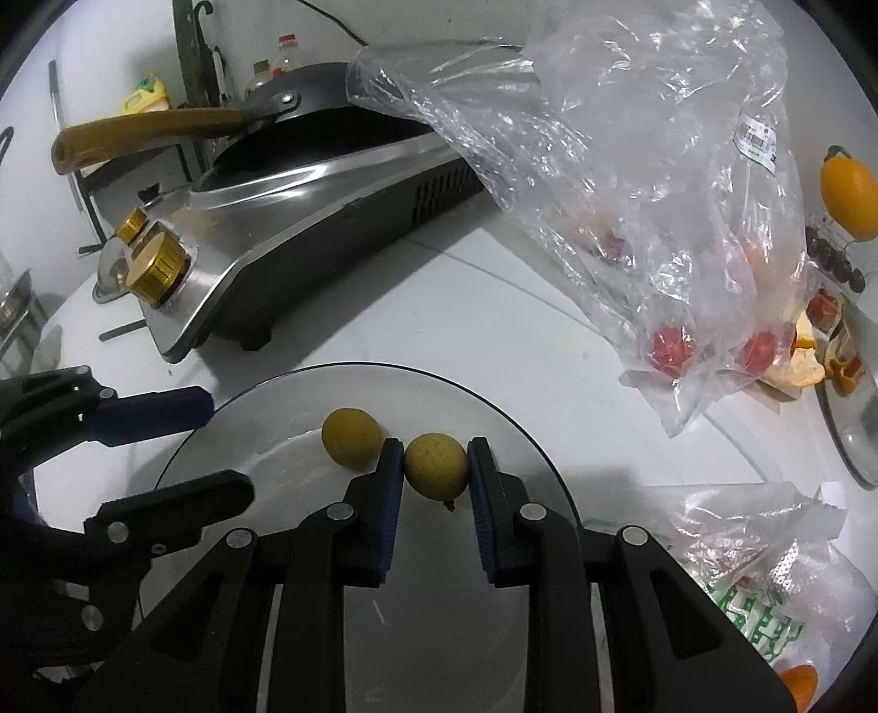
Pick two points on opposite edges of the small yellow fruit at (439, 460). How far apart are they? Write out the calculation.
Actual size ≈ 2.3 cm
Edges: (422, 496), (451, 437)
Apparent size = √((451 - 422)² + (496 - 437)²) = 66 px
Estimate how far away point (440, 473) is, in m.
0.106
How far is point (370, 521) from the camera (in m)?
0.076
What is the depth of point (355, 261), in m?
0.243
